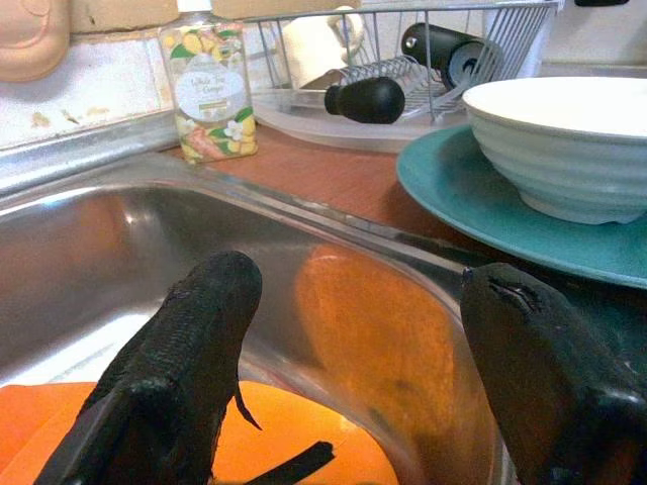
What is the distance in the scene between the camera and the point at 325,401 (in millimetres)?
311

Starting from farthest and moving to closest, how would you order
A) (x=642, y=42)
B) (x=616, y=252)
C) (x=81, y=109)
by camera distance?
(x=642, y=42)
(x=81, y=109)
(x=616, y=252)

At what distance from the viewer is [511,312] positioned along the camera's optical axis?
2.96 inches

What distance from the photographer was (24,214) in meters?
0.322

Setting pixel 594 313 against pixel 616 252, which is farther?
pixel 616 252

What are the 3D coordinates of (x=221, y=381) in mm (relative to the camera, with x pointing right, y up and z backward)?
(-19, -26, -75)

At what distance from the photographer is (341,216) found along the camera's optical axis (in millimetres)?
278

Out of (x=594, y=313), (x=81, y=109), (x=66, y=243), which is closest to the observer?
(x=594, y=313)

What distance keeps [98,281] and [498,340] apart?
36.4 centimetres

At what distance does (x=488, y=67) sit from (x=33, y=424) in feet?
1.839

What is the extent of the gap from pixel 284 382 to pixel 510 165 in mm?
231

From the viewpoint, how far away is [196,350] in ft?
0.215

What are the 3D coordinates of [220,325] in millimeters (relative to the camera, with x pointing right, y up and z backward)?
(-19, -15, -74)

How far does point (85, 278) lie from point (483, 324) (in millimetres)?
360

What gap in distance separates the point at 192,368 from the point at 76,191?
1.117 ft

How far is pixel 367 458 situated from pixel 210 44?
13.93 inches

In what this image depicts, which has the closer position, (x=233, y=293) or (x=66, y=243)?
(x=233, y=293)

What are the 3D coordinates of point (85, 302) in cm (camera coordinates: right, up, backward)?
(-21.0, -5.3, -35.8)

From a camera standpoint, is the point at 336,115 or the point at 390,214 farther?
the point at 336,115

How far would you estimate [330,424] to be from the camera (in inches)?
11.76

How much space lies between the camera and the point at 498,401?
0.080 meters

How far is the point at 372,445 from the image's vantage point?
28.2cm

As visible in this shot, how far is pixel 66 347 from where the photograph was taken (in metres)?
0.351
